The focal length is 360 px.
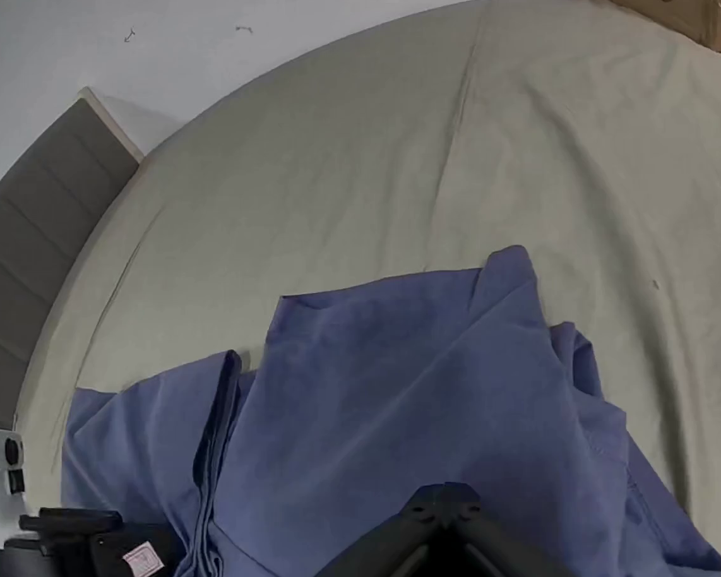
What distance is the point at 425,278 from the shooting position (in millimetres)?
211

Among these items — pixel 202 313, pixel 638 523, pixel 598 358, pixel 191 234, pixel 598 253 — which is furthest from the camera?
pixel 191 234

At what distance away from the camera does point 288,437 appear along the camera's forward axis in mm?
197

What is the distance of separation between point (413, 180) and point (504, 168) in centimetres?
7.2

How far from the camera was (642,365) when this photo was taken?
0.422 feet

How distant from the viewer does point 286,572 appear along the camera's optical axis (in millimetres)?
150

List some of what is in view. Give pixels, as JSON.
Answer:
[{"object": "grey padded headboard", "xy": [0, 276]}, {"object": "blue cloth", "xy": [393, 413]}]

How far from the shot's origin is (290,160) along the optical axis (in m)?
0.410

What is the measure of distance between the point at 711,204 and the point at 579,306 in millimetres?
134

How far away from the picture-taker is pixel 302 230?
30.5cm

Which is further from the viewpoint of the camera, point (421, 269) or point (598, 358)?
point (421, 269)

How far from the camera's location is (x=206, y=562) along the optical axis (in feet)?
0.572

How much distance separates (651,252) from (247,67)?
1.162 metres

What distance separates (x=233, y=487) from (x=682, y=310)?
27.9 centimetres

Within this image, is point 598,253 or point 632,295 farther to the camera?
point 598,253

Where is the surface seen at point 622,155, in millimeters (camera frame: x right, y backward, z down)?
(187, -209, -109)

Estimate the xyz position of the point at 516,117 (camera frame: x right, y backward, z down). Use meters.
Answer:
(0.132, -0.285, -0.162)

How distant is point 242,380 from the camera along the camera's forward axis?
24.0 cm
